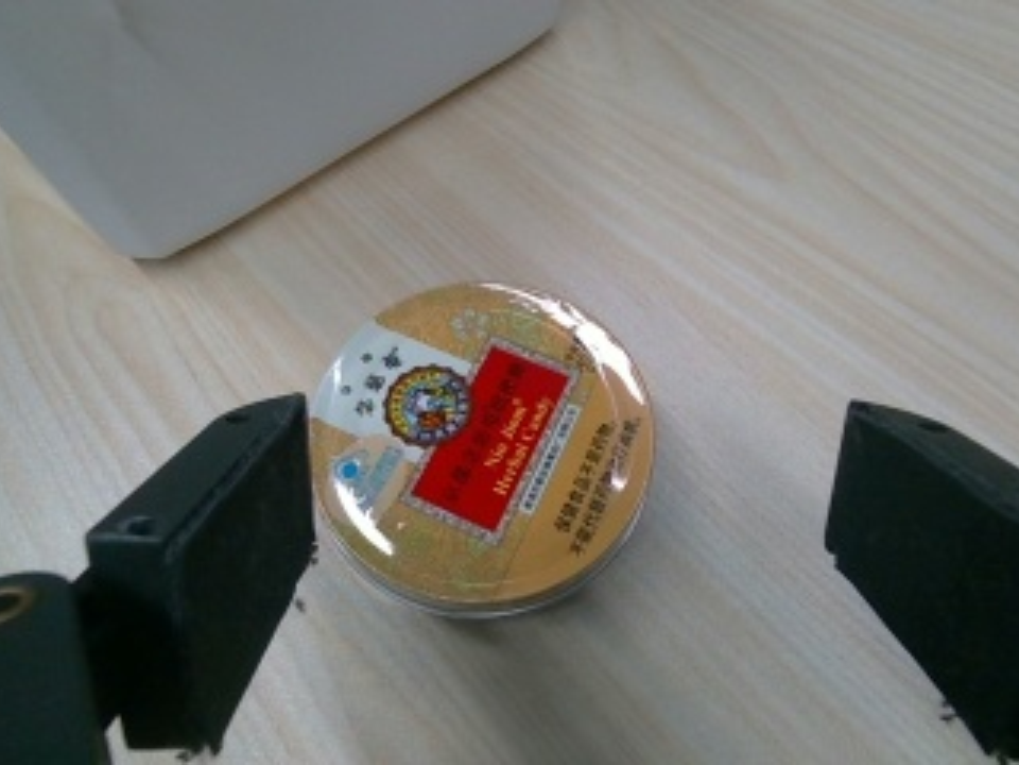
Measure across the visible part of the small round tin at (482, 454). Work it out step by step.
True span ≈ 6.9 cm
Opposite edges: (482, 285), (482, 613)
Span in the image = 613 − 285 = 328 px
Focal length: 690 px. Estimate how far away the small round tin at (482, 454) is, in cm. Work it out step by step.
Depth = focal length × true span ÷ span in the image = 690 × 6.9 ÷ 328 = 14.5 cm
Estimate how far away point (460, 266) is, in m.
0.188
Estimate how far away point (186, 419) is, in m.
0.167
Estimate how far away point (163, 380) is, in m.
0.172
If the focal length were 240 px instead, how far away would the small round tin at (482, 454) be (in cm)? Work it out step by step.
Depth = focal length × true span ÷ span in the image = 240 × 6.9 ÷ 328 = 5.0 cm
